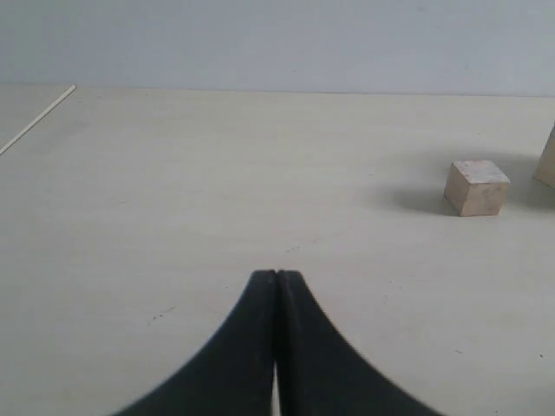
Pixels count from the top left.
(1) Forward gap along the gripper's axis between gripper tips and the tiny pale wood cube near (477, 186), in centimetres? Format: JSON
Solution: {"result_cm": 27.4}
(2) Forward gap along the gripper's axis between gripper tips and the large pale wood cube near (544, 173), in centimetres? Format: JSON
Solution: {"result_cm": 33.7}
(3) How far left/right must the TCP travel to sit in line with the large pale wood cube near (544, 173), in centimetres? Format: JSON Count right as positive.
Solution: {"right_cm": 28.5}
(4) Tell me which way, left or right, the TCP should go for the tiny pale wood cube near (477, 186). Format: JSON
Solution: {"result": "right"}
